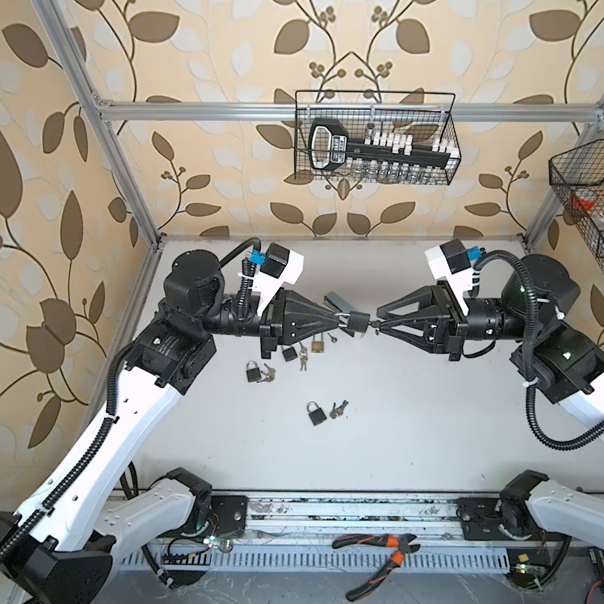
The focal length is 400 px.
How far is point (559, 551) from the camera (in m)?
0.716
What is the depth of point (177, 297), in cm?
46.8
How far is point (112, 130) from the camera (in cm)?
99.5
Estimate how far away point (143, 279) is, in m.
1.200
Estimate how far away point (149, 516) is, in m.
0.545
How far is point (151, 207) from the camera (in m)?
1.188
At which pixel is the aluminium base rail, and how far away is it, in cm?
(410, 520), 76.1 cm
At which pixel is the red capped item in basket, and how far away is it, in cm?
(583, 200), 89.8 cm
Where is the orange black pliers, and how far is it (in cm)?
(402, 544), 71.4 cm
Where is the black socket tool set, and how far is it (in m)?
(330, 145), 0.858 m
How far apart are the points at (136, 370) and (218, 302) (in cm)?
12.3
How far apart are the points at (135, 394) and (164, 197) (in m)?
0.843
